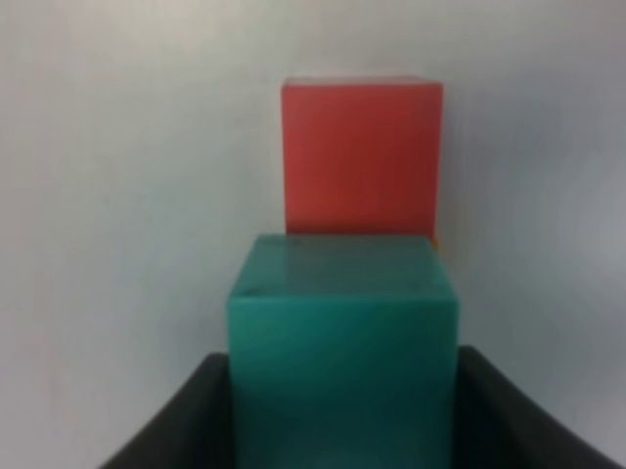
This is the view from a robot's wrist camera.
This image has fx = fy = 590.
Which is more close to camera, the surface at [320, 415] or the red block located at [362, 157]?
The surface at [320, 415]
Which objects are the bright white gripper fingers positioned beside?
The fingers are black, not white; they are beside the teal-green block.
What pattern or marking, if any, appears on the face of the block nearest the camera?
None; it is plain and uniformly coloured.
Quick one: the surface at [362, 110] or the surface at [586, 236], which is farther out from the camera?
The surface at [586, 236]
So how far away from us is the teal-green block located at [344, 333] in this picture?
Approximately 10.6 centimeters
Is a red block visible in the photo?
Yes, a red block is visible.
